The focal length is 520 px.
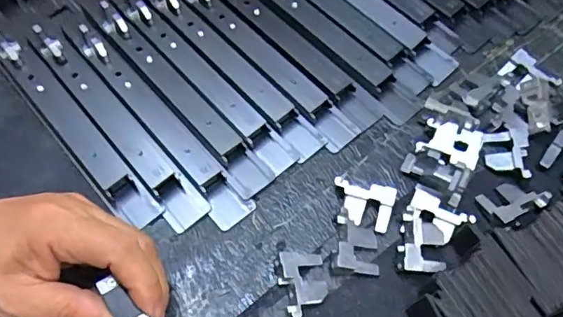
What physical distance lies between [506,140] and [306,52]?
0.14 metres

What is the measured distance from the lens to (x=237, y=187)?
0.32 metres

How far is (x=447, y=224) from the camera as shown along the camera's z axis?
11.74 inches

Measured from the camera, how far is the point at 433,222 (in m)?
0.30

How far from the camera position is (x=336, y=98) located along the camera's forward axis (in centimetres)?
34.2

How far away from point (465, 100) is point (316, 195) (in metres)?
0.12

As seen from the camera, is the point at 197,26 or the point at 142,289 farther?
the point at 197,26

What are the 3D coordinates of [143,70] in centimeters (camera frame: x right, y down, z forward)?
(-9.3, -6.0, 35.1)

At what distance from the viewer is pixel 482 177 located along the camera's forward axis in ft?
1.07

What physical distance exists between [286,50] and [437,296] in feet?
0.63

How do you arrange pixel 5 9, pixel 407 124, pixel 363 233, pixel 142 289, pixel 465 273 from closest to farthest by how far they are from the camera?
pixel 142 289
pixel 465 273
pixel 363 233
pixel 407 124
pixel 5 9

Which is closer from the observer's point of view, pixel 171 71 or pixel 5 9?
pixel 171 71

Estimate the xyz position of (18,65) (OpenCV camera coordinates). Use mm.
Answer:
(-176, -62, 347)

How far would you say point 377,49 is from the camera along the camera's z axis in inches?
14.22

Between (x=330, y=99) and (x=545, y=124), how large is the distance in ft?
0.45

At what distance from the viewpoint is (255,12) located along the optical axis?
0.38 metres

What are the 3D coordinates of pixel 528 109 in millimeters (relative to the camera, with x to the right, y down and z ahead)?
(161, -32, 340)

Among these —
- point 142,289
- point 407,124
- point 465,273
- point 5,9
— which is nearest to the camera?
point 142,289

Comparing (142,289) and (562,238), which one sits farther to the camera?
(562,238)

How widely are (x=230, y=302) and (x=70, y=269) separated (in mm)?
86

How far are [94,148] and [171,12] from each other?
122 mm

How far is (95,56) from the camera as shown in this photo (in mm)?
352

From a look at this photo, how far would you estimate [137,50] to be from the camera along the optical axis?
354 millimetres
